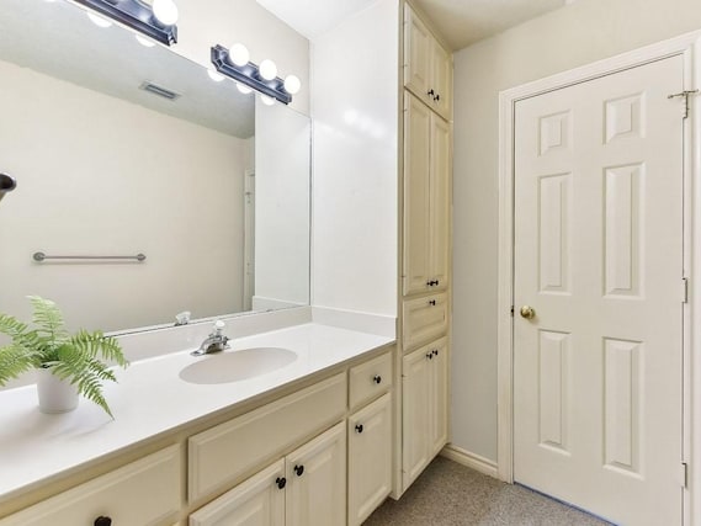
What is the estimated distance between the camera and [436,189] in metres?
1.83

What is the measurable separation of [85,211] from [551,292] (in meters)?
1.99

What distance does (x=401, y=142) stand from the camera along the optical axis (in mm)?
1540

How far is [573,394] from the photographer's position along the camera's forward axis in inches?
65.6

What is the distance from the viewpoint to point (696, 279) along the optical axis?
4.55 ft

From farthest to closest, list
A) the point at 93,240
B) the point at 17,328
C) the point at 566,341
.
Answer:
the point at 566,341
the point at 93,240
the point at 17,328

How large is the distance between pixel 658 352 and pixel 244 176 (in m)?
1.95

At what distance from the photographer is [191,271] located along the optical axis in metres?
1.41

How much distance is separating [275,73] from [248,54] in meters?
0.14

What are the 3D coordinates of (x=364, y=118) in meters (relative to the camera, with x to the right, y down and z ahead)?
(0.06, -0.69, 1.65)

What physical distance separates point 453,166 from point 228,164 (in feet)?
4.10

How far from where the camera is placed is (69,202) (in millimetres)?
1070

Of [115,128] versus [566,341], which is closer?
[115,128]

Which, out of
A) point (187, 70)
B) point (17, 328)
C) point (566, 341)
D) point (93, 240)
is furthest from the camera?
point (566, 341)

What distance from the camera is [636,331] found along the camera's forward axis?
1.52 meters

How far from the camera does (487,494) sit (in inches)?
68.7

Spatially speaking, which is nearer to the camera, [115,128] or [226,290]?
[115,128]

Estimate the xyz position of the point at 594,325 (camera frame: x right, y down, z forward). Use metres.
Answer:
(1.11, 0.29, 1.61)

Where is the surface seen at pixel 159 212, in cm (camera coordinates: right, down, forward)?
(-75, -20, 131)

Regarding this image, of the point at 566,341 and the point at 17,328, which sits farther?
the point at 566,341

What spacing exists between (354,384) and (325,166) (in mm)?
1103

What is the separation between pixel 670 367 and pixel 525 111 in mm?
1301

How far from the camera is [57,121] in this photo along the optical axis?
3.42 ft
